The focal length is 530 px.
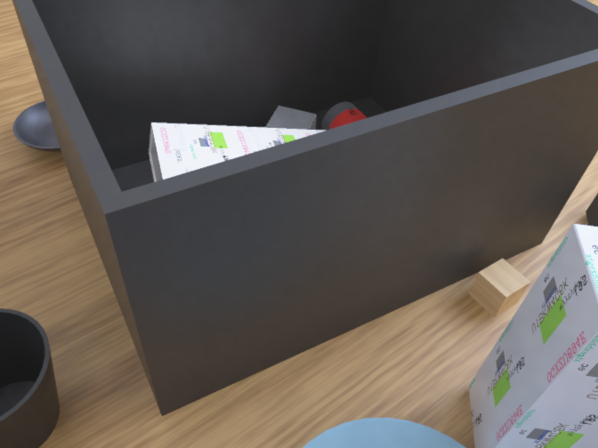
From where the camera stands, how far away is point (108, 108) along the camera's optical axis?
528mm

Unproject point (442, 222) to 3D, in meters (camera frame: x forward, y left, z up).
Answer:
(0.413, -0.109, 0.001)

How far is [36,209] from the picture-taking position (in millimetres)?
537

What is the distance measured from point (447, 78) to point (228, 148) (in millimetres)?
255

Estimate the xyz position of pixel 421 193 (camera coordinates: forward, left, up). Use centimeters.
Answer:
(36.8, -8.3, 2.1)

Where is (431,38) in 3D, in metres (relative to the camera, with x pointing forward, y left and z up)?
(0.578, -0.141, 0.198)

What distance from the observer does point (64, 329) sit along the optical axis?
445 millimetres

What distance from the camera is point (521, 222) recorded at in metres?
0.49

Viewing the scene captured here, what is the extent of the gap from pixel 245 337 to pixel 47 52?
232 millimetres

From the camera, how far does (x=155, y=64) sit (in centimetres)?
52.2

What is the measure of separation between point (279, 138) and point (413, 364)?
0.24m

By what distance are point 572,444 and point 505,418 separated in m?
0.04

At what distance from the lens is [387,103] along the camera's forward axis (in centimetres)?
68.3

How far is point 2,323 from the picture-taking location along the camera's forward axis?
0.37 m

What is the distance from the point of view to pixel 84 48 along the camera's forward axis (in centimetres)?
47.6

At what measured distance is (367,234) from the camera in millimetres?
369
